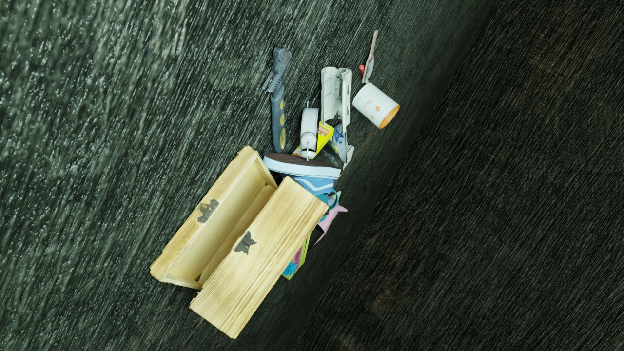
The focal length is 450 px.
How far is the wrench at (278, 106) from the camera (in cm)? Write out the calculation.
Edge pixels: (282, 47), (275, 151)
Actual size across the view ≈ 18.8 cm
Apparent size = √((282 − 275)² + (151 − 47)²) = 104 px
Distance = focal length × actual size / apparent size = 450 × 18.8 / 104 = 81.3 cm
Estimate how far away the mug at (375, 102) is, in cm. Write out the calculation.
Edge pixels: (358, 91), (392, 119)
Actual size across the view ≈ 12.2 cm
Apparent size = √((392 − 358)² + (119 − 91)²) = 44 px
Distance = focal length × actual size / apparent size = 450 × 12.2 / 44 = 124.8 cm
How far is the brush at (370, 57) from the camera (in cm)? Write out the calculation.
Edge pixels: (378, 30), (363, 83)
Actual size across the view ≈ 13.7 cm
Apparent size = √((378 − 363)² + (83 − 30)²) = 55 px
Distance = focal length × actual size / apparent size = 450 × 13.7 / 55 = 112.1 cm
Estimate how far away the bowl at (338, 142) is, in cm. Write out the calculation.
Edge pixels: (339, 123), (344, 163)
Actual size across the view ≈ 11.0 cm
Apparent size = √((344 − 339)² + (163 − 123)²) = 40 px
Distance = focal length × actual size / apparent size = 450 × 11.0 / 40 = 123.8 cm
